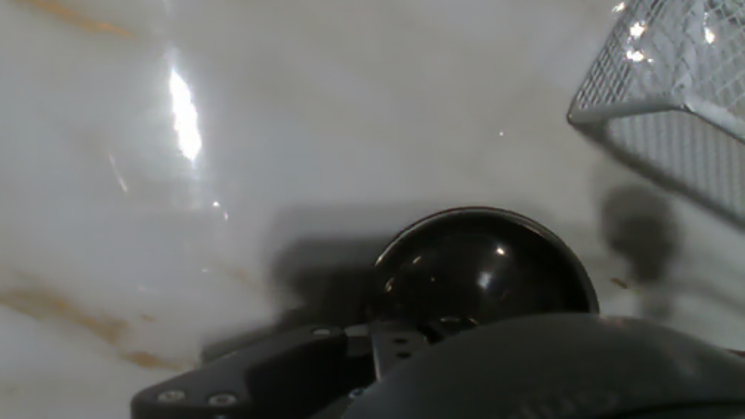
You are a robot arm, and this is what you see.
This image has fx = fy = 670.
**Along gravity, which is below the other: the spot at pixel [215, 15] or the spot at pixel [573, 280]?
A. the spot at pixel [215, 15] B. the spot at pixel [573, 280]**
A. the spot at pixel [215, 15]

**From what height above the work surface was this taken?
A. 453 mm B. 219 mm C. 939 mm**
B. 219 mm

